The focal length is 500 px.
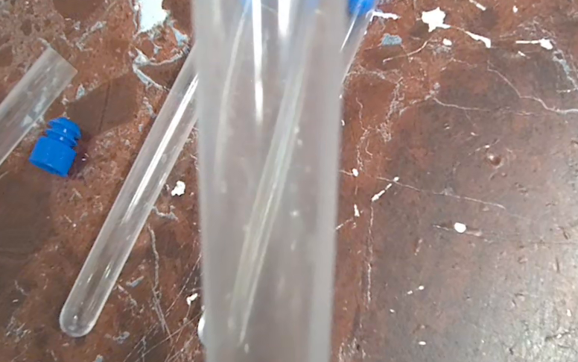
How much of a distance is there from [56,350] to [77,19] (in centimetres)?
13.4

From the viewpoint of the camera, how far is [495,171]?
0.205m

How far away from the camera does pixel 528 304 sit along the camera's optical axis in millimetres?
196

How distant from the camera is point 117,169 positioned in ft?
0.690

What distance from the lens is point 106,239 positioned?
0.195m

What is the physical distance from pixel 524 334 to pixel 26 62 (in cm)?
23.3

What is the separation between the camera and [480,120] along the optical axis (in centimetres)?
20.8

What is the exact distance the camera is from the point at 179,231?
205 mm

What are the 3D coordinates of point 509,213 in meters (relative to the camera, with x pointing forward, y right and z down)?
(0.202, 0.086, 0.012)

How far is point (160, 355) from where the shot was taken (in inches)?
7.77

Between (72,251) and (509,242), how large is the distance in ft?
0.576

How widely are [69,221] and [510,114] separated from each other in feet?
0.613

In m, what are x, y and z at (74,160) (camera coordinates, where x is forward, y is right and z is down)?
(0.206, -0.090, -0.008)

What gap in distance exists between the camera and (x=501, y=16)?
0.215m

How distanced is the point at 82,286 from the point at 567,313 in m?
0.186

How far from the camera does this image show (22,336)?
20.0 centimetres

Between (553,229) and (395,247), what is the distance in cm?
6.1

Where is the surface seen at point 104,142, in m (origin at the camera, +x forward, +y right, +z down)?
(0.212, -0.080, -0.015)
